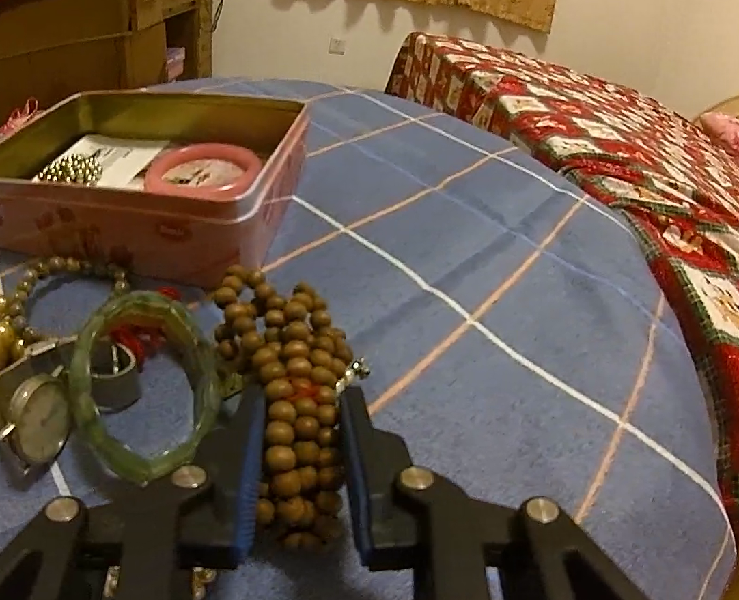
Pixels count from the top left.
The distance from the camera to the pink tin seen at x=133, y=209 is 16.2cm.
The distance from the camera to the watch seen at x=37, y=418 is 10.0cm.
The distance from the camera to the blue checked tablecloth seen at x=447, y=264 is 23.4cm.
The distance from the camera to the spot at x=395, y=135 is 36.0cm.
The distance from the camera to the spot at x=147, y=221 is 16.6cm.
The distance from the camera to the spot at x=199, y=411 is 13.6cm.
